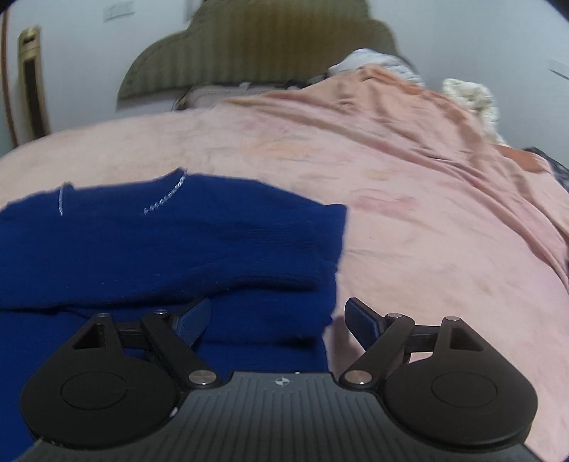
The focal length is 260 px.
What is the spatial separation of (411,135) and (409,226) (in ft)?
0.926

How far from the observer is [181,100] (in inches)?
46.05

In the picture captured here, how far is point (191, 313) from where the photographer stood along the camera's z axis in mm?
104

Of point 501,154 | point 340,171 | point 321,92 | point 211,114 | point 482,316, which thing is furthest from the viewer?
point 321,92

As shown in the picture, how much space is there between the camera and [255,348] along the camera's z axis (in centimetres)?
12.5

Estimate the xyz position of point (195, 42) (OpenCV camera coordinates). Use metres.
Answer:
(-0.456, -1.005, 1.028)

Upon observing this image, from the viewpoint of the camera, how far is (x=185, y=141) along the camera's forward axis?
40.1 centimetres

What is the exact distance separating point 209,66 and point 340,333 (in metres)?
1.453

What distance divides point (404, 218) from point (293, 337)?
17.5cm

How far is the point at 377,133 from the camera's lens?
413 mm

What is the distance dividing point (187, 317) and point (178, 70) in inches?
56.39

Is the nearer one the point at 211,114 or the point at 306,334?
the point at 306,334

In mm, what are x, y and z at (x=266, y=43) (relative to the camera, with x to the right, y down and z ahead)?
(-97, -1071, 1167)

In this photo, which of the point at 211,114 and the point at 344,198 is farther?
the point at 211,114

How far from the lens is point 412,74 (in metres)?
0.734

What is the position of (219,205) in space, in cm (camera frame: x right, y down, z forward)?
(-5.8, -2.9, 22.9)

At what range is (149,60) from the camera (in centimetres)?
99.1

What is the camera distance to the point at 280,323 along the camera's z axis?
5.19 inches

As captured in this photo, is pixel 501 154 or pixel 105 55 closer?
pixel 501 154

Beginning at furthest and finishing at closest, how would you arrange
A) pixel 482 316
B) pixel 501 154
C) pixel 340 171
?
1. pixel 501 154
2. pixel 340 171
3. pixel 482 316

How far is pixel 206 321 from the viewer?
0.127 meters

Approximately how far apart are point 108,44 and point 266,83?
3.085 feet

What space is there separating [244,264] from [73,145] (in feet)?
1.915
